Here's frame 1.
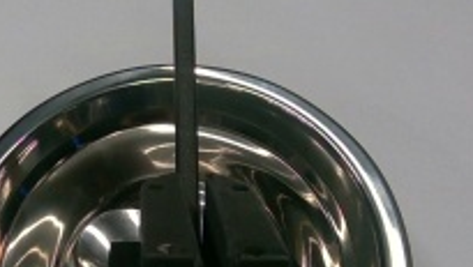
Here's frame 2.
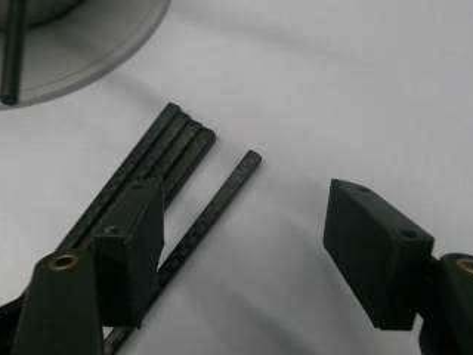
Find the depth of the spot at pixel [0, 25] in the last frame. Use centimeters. 14.8 cm
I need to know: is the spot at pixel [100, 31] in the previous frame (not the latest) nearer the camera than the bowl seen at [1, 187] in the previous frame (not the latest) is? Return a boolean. False
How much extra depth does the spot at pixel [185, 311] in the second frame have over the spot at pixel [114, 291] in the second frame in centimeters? 4.1 cm
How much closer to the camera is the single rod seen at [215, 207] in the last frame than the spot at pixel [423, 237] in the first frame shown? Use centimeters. 8.9 cm
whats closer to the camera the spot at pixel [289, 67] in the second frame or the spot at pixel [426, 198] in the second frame The spot at pixel [426, 198] in the second frame
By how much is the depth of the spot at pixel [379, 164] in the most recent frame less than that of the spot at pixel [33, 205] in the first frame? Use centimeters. 3.7 cm
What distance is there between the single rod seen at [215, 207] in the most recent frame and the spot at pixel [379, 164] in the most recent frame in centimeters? 6.7 cm
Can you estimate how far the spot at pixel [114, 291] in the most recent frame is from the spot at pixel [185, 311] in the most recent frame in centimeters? 4.7 cm
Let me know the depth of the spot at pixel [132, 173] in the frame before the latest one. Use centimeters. 18.8 cm
